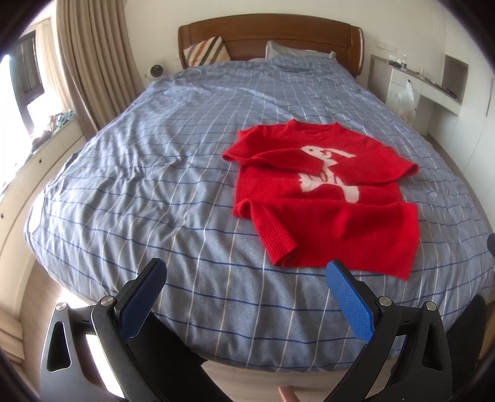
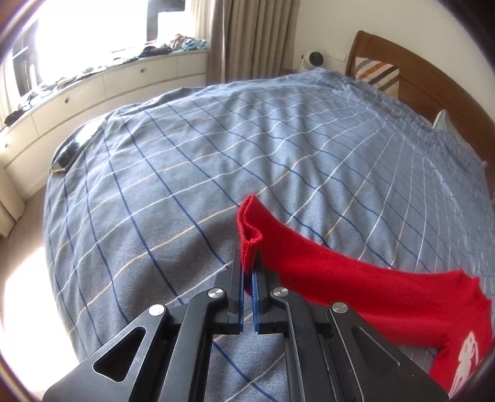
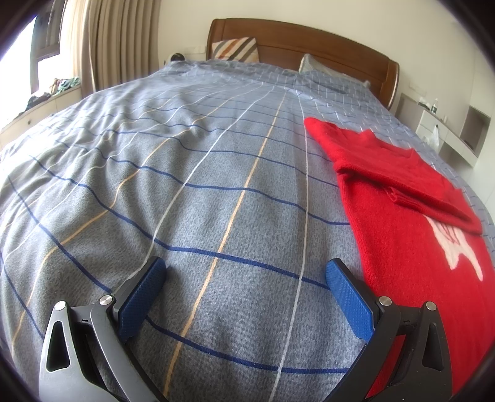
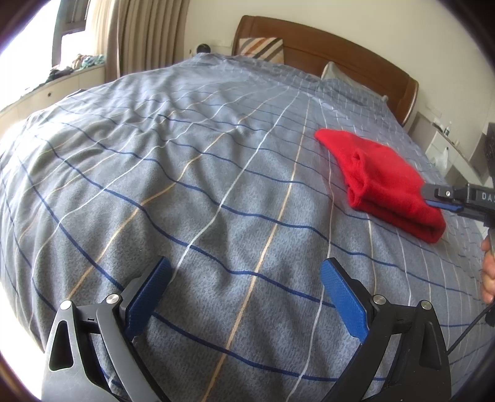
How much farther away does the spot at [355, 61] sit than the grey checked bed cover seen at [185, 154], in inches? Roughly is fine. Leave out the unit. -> 36
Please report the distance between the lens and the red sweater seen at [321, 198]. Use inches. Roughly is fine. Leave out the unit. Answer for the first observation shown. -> 12
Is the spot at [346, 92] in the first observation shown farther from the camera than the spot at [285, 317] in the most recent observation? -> yes
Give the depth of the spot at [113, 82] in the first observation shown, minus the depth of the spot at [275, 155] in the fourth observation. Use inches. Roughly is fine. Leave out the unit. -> 46
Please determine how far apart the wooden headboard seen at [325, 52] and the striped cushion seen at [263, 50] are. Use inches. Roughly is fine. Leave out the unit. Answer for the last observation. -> 21
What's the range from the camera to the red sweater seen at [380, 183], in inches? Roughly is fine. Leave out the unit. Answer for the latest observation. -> 7
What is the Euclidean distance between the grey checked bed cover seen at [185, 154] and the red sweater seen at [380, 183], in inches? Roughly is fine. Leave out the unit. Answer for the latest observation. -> 9
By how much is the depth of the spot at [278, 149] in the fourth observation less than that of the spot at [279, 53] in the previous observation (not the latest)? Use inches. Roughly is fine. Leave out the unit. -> 39
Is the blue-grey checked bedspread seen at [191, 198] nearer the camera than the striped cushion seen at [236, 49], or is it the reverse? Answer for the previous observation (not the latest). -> blue-grey checked bedspread
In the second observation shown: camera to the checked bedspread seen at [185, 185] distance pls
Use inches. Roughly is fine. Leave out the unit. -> 8
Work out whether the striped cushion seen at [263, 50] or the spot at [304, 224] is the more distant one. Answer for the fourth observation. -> striped cushion seen at [263, 50]
